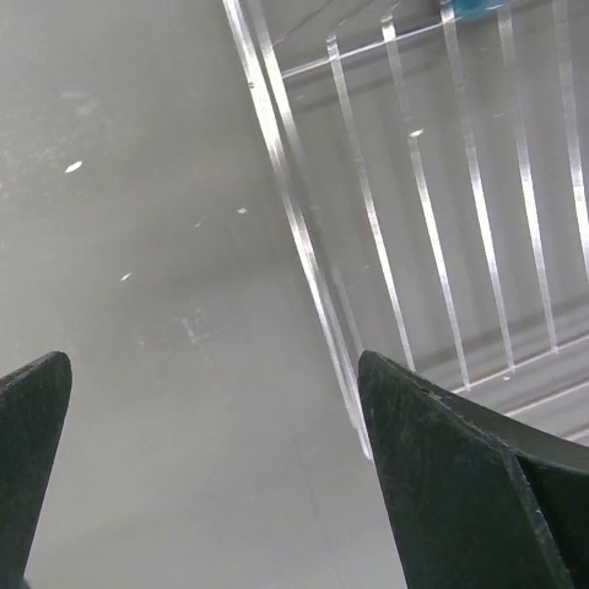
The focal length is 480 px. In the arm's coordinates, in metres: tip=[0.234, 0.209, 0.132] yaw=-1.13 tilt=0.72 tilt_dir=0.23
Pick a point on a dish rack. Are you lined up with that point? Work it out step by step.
Dish rack: at (442, 146)
Where the gripper would land, going straight down: (177, 298)
Offset right in the picture ≈ 0.150 m
Offset up in the picture ≈ 0.085 m
Picture right, in the arm's axes = (cos(yaw), sin(yaw)) = (cos(-1.13), sin(-1.13)) = (0.427, -0.904)
Picture up, in the arm's axes = (-sin(yaw), cos(yaw)) = (0.904, 0.427)
Move = offset right × picture right + offset up × picture up = 0.150 × (0.427, -0.904) + 0.085 × (0.904, 0.427) = (0.141, -0.099) m
Goal = tip + move = (0.234, 0.209) + (0.141, -0.099) = (0.375, 0.110) m
Length of the move = √(0.141² + (-0.099)²) = 0.172 m
Lined up (within 0.02 m)? 0.172 ≥ 0.02, so no
